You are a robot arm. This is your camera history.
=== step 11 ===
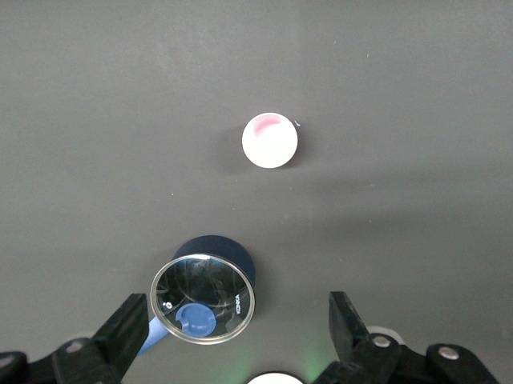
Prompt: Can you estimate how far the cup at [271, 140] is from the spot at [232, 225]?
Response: 7 inches

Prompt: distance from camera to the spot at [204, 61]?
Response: 19 inches

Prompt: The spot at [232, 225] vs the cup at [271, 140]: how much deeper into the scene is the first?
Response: 4 inches

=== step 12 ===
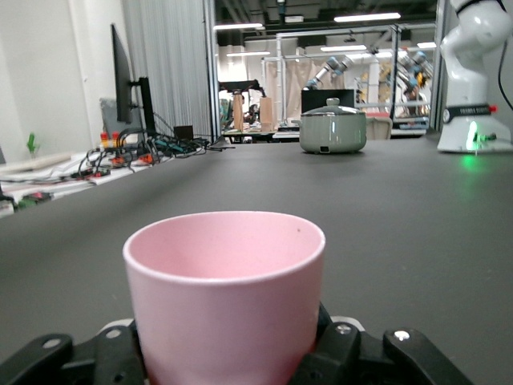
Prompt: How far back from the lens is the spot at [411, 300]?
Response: 8 inches

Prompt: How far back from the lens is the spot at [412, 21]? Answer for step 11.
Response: 18 inches

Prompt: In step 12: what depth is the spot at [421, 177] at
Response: 25 inches

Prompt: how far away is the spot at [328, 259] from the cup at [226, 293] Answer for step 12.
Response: 9 inches

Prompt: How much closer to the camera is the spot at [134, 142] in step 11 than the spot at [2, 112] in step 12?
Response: 73 inches

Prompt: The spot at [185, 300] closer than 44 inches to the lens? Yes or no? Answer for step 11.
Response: Yes

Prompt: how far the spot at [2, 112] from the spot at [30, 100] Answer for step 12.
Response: 8 inches

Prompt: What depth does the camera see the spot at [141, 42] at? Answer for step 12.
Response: 110 inches

